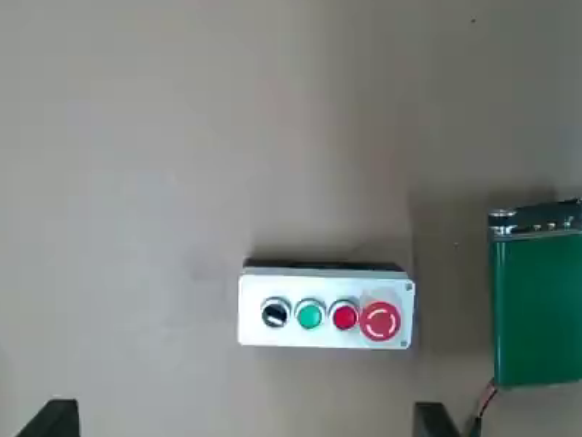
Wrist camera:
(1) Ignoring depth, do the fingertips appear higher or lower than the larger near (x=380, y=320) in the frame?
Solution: Lower.
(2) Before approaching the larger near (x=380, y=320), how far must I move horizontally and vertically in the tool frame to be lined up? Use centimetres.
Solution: Right 9.6 cm / down 8.4 cm.
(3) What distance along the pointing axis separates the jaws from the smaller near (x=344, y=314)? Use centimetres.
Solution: Approximately 37.8 cm.
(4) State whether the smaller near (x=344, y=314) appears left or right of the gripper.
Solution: Right.
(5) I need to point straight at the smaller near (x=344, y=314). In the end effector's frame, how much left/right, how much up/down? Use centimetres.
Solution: Right 6.3 cm / down 8.1 cm.
